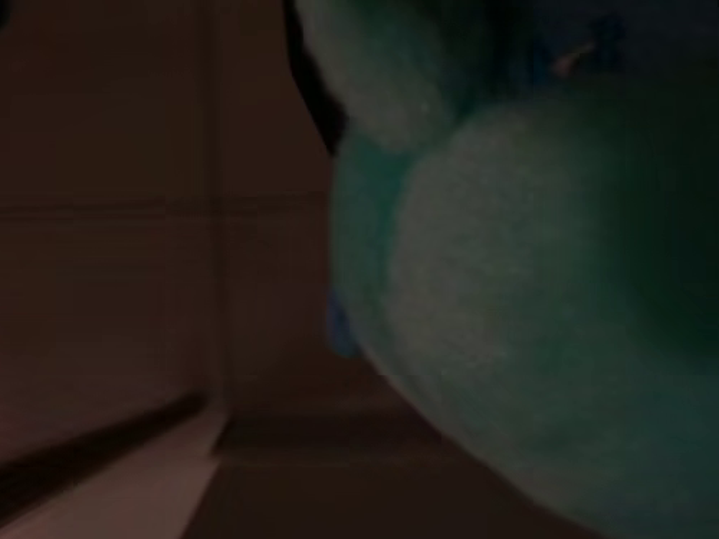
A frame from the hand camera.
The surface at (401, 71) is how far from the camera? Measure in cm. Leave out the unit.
6.4
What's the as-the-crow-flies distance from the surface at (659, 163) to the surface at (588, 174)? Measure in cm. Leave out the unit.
0.7
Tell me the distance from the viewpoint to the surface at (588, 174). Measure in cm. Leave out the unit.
6.3
